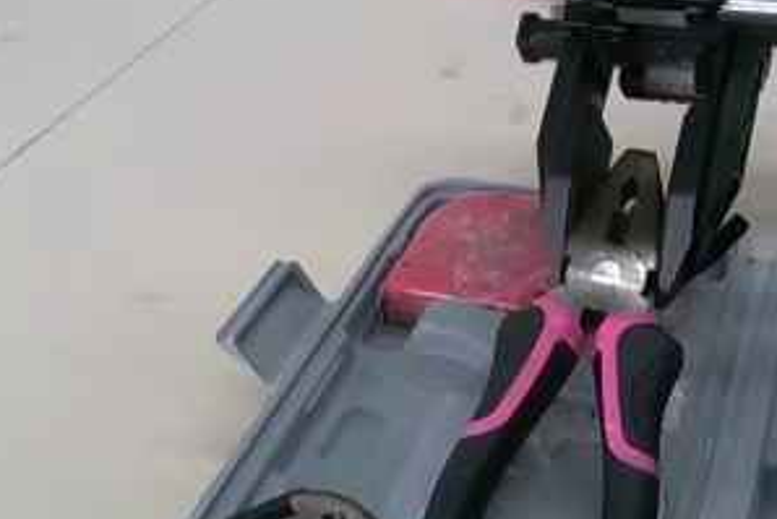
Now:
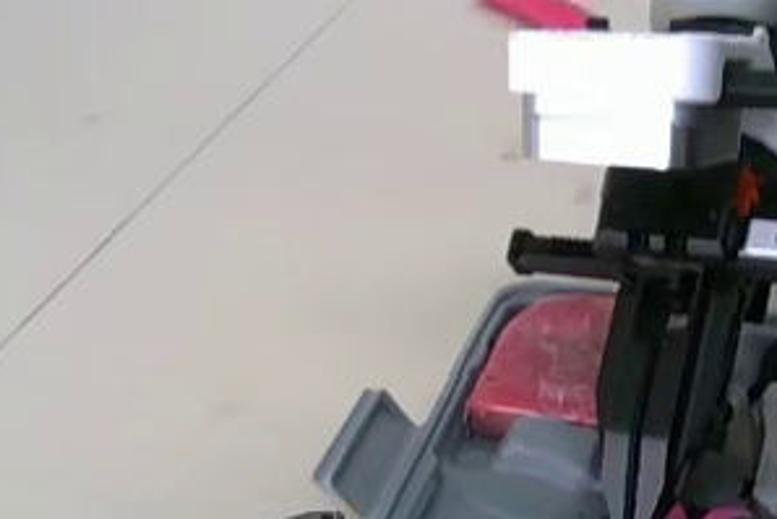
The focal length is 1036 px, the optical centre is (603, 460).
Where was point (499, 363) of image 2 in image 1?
[417, 251]
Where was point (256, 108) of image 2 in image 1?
[194, 22]
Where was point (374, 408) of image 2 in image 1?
[284, 278]
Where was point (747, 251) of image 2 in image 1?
moved
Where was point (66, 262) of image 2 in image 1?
out of view
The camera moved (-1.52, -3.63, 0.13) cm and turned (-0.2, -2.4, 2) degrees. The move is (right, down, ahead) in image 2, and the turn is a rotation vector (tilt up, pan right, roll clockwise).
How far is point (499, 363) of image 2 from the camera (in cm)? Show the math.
Same point in image 1: (417, 251)
Lens distortion: small
Corrected for the turn = (417, 251) rotated by (0.2, 2.4, -2) degrees = (454, 254)
Parallax in y = 254 - 363 = -109 px
Pixels from centre = 254 - 460 = -206 px
Depth = (focal length × move down - pixels from centre × move ahead) / parallax = (1036 × (-3.63) - (-206) × 0.13) / (-109) = (-3760.68 - (-26.78)) / (-109) = -3733.9 / (-109) = 34.3 cm
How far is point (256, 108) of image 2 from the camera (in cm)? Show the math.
Same point in image 1: (194, 22)
Lens distortion: small
Corrected for the turn = (194, 22) rotated by (0.2, 2.4, -2) degrees = (228, 38)
Parallax in y = 38 - 108 = -70 px
Pixels from centre = 38 - 460 = -422 px
Depth = (focal length × move down - pixels from centre × move ahead) / parallax = (1036 × (-3.63) - (-422) × 0.13) / (-70) = (-3760.68 - (-54.86)) / (-70) = -3705.82 / (-70) = 52.9 cm
